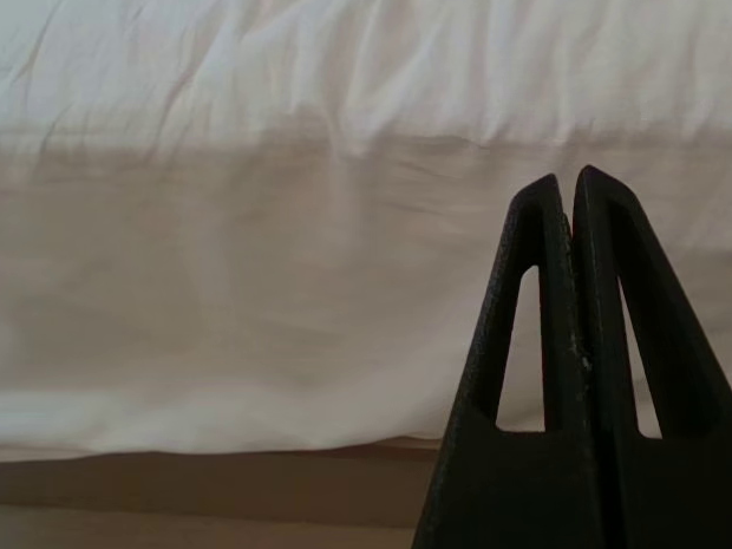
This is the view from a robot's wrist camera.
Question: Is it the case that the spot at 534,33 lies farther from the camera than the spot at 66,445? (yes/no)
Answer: no

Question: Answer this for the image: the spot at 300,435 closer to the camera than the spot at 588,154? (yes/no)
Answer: no

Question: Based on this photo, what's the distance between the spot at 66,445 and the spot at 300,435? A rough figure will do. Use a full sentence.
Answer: The vector from the spot at 66,445 to the spot at 300,435 has a length of 0.16 m.

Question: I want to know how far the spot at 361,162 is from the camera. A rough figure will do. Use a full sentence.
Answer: Seen from the camera, the spot at 361,162 lies at a depth of 0.37 m.

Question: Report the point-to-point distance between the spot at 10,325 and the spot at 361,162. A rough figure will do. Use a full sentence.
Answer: The straight-line distance between the spot at 10,325 and the spot at 361,162 is 0.27 m.

